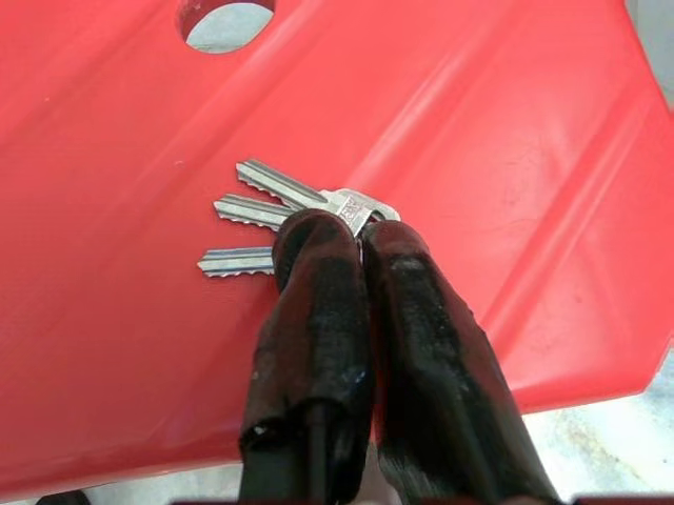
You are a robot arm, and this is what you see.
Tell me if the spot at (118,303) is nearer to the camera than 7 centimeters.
No
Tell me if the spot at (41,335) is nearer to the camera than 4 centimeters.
No
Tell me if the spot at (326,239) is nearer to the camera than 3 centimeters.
No
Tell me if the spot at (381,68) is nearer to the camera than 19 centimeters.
Yes
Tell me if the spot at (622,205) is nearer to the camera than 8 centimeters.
No
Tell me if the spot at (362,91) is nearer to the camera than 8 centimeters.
No
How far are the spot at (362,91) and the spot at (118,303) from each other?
~8.5 centimeters
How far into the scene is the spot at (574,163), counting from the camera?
~12.0 centimeters
